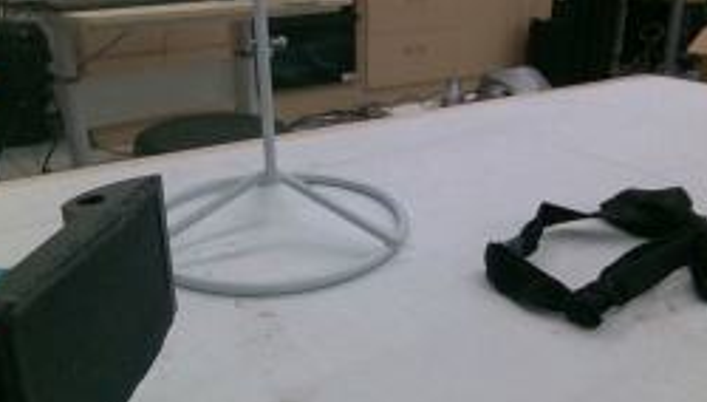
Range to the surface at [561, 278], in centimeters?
It's about 26.7 cm away.
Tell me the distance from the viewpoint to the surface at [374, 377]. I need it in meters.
About 0.208 m from the camera.
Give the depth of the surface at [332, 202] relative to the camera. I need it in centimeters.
Estimated at 32.4 cm.
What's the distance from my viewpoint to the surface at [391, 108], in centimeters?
Approximately 298.9 cm.
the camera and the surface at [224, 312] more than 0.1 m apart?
yes
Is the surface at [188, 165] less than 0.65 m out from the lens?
yes
